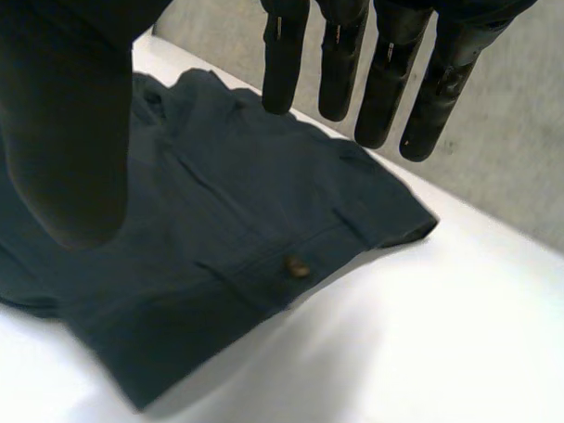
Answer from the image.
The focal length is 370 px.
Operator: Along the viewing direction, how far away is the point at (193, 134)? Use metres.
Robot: 0.381 m
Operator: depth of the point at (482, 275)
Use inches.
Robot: 16.1 in
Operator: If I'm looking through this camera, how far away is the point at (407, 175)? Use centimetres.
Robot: 66.6 cm
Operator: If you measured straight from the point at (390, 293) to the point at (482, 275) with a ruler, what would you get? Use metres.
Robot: 0.166 m
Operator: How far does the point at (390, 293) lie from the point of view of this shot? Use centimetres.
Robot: 30.8 cm
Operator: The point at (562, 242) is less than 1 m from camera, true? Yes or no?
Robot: Yes
